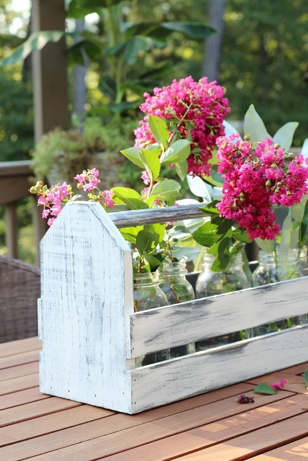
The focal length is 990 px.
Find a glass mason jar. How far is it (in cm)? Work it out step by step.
Pixel: (218, 288)
Edge pixels: (214, 346), (232, 255)
Apparent size = sqrt((232 - 214)^2 + (346 - 255)^2) = 93 px
Actual size ≈ 14.9 cm
Distance from the camera = focal length * actual size / apparent size = 990 * 14.9 / 93 = 158.6 cm
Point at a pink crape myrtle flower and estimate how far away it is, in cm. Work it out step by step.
Pixel: (193, 111)
Edge pixels: (156, 87), (214, 143)
Apparent size = sqrt((214 - 156)^2 + (143 - 87)^2) = 81 px
Actual size ≈ 12.8 cm
Distance from the camera = focal length * actual size / apparent size = 990 * 12.8 / 81 = 156.4 cm
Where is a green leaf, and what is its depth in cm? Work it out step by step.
Pixel: (191, 28)
Edge pixels: (161, 24), (215, 32)
Apparent size = sqrt((215 - 161)^2 + (32 - 24)^2) = 55 px
Actual size ≈ 23.1 cm
Distance from the camera = focal length * actual size / apparent size = 990 * 23.1 / 55 = 415.8 cm
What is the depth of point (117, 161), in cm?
336.7
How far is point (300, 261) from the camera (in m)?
1.65
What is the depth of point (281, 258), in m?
1.63
